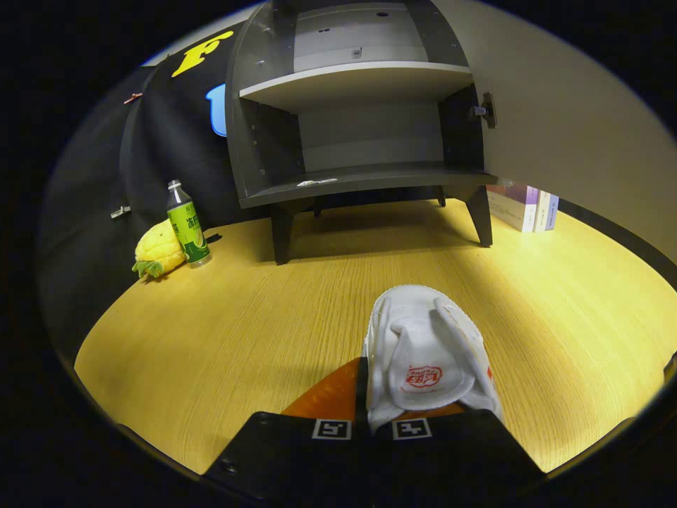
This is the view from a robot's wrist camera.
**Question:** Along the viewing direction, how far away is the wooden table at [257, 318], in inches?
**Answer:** about 10.0 in

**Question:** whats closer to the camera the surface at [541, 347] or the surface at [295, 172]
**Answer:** the surface at [541, 347]

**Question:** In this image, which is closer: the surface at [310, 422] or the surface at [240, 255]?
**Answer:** the surface at [310, 422]

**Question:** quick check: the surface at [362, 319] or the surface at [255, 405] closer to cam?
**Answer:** the surface at [255, 405]

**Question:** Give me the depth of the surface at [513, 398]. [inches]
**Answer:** about 3.9 in

